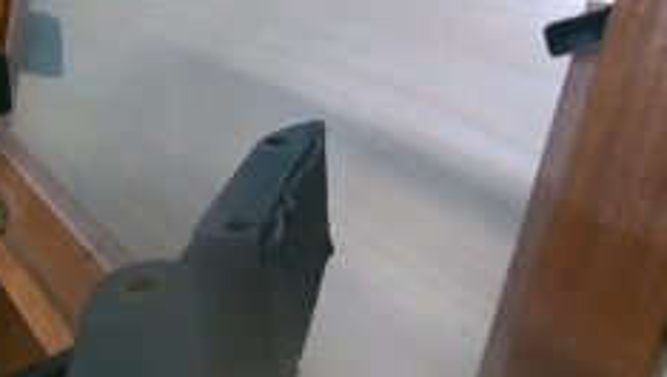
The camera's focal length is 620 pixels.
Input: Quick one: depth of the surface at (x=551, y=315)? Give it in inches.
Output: The depth is 3.1 inches.
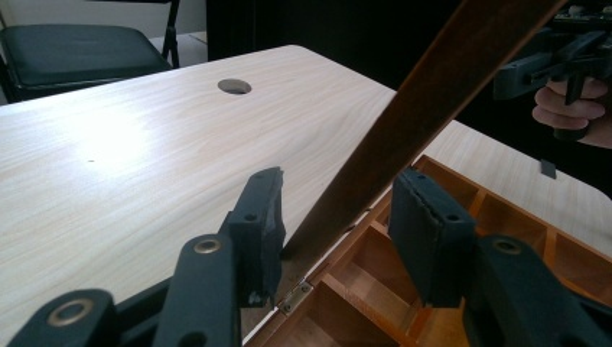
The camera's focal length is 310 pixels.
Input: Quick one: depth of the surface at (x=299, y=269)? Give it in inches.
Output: The depth is 3.6 inches.
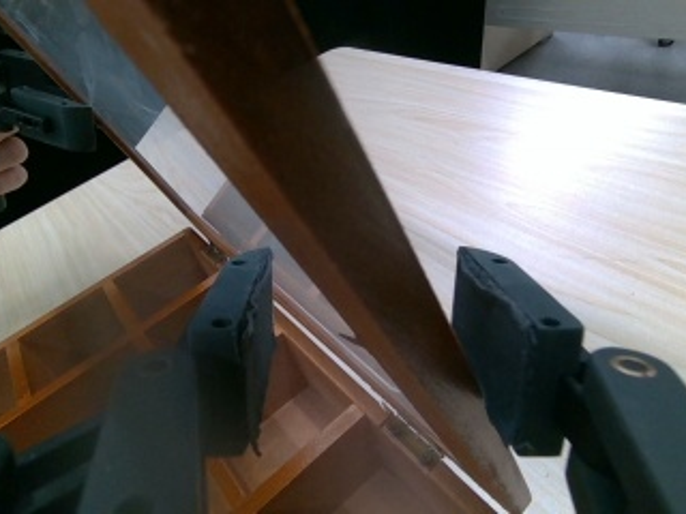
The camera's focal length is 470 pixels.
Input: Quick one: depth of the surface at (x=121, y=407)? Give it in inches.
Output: The depth is 2.3 inches.
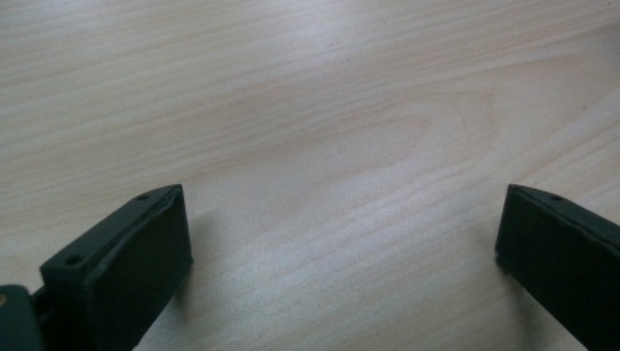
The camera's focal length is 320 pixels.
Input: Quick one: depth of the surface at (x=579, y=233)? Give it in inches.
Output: The depth is 2.4 inches.
